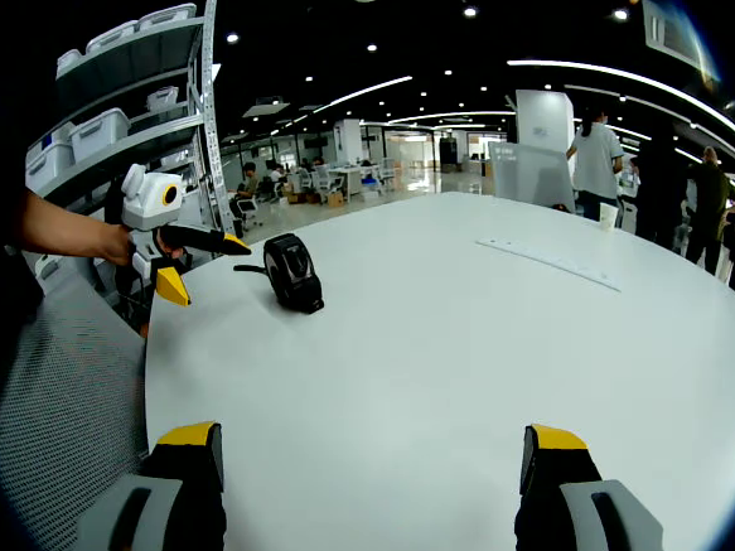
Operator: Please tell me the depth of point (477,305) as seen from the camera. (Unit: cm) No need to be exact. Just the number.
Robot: 29
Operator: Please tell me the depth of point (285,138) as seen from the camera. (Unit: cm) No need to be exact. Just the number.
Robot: 526
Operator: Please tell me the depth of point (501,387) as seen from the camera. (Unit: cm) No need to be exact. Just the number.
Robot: 18
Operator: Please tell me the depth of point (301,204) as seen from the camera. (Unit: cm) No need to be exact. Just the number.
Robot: 510
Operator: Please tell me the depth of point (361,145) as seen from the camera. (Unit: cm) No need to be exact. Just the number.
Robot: 539
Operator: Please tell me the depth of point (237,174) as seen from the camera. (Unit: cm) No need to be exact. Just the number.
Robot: 519
